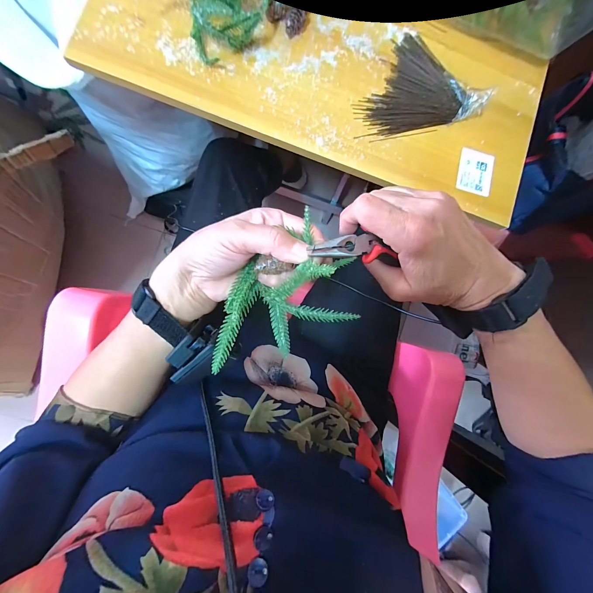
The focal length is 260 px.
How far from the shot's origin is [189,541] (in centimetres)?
14.8

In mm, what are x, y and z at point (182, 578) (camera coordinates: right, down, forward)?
(-62, 155, 146)

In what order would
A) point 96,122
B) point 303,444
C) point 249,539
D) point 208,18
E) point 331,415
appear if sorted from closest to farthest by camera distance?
point 249,539 < point 303,444 < point 331,415 < point 208,18 < point 96,122

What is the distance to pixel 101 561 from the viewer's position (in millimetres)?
132

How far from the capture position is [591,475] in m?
0.20

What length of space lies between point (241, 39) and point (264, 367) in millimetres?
390

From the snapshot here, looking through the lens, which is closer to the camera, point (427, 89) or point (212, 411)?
point (212, 411)

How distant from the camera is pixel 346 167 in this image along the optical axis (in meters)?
0.34

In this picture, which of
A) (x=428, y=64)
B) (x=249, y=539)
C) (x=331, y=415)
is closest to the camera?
(x=249, y=539)

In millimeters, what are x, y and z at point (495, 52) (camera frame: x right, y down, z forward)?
(282, -346, 375)

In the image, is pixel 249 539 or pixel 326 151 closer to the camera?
pixel 249 539

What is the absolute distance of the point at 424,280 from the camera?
192 millimetres

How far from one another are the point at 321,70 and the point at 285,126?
0.296 feet

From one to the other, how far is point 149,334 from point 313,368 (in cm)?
18.7

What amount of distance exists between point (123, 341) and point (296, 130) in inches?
12.20

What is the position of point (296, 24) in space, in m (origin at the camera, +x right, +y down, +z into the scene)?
(0.000, -0.342, 0.332)

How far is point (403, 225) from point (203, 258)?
14.3 centimetres

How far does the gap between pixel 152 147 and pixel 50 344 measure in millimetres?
513

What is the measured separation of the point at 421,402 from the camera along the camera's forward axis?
34.6 cm

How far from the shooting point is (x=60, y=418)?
0.23 metres

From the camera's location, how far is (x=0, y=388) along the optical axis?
1.952ft

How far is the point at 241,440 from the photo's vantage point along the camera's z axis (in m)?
0.22
